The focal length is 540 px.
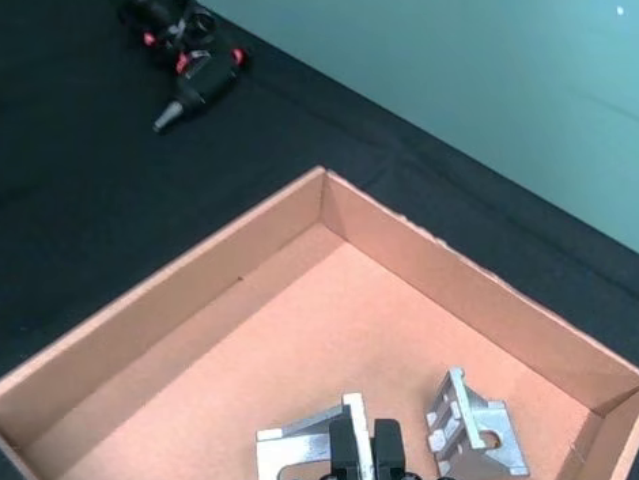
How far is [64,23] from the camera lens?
460mm

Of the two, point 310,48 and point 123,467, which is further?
point 310,48

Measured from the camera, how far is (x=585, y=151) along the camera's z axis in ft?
2.034

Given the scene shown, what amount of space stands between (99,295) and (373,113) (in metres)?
0.246

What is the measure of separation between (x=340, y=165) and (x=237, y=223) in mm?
126

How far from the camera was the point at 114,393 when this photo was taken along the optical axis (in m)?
0.242

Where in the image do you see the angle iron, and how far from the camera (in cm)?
(306,456), 16.6 cm

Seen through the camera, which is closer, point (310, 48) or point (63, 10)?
point (63, 10)

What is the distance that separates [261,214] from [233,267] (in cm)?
3.2

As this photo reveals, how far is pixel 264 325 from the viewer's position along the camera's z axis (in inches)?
10.89

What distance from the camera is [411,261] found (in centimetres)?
29.7

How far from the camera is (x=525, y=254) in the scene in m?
0.337

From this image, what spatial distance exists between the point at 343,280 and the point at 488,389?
9.6cm

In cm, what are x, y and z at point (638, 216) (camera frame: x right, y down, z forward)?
(37.3, -2.7, 61.9)

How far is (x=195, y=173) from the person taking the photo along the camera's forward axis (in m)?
0.353

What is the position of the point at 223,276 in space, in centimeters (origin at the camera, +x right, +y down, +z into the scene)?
(-5.0, 1.9, 28.0)

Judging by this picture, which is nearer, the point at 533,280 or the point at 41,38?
the point at 533,280

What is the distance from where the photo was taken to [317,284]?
299 mm
